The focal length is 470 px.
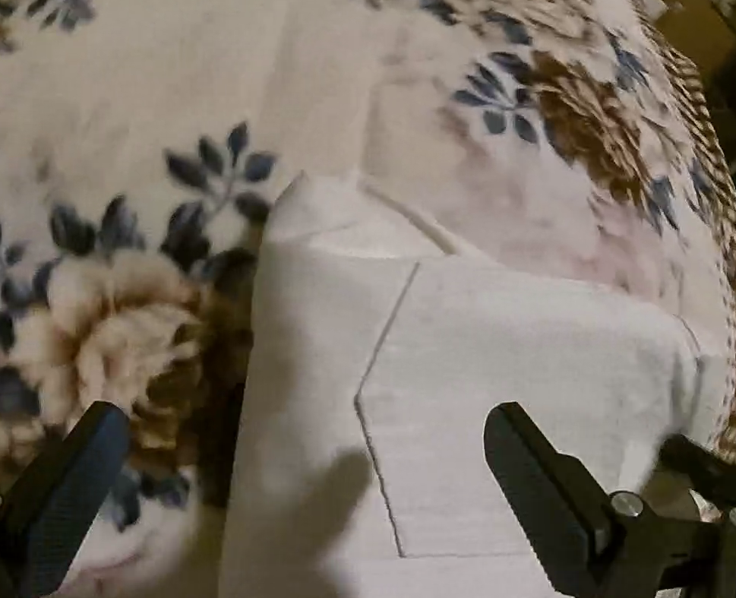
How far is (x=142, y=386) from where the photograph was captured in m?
0.19

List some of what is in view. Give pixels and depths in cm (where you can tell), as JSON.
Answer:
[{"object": "stitched back pocket", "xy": [464, 390]}, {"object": "white pants", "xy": [451, 441]}, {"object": "flowered blanket", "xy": [72, 98], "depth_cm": 19.6}]

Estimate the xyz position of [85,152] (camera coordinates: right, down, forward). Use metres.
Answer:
(-0.139, -0.073, 0.192)

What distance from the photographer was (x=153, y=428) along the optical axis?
0.600 ft

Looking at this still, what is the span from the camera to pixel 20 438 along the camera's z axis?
156 mm

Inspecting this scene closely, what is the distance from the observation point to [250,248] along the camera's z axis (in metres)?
0.21

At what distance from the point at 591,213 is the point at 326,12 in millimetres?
241

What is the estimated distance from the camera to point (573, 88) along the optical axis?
14.20 inches

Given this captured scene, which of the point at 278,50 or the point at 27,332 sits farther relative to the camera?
the point at 278,50

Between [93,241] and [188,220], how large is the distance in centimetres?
4.7

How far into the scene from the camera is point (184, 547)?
0.571ft

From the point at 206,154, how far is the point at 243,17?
0.380 ft

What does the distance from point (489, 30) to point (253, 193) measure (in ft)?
0.89

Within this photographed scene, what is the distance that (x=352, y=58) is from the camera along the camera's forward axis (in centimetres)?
27.5

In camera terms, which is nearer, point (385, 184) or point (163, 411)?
point (163, 411)

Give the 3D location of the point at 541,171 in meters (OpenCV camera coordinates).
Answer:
(0.125, -0.088, 0.307)

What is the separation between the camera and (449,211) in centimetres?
26.1

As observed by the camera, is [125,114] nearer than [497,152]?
Yes
